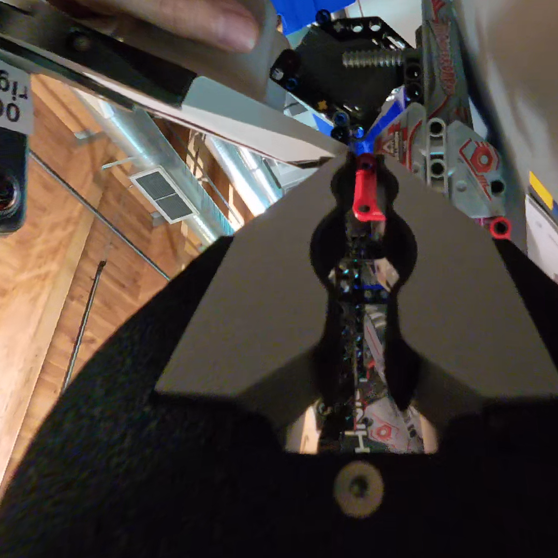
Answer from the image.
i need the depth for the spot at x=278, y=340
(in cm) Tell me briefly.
The camera sees the spot at x=278, y=340 at a depth of 7.7 cm.
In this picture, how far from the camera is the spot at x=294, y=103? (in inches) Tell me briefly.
The z-distance from the camera to the spot at x=294, y=103 is 186.9 in.
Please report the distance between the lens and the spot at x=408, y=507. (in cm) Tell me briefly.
The depth of the spot at x=408, y=507 is 5.2 cm.
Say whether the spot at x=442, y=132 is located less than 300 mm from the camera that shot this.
yes
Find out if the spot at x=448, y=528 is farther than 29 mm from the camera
yes
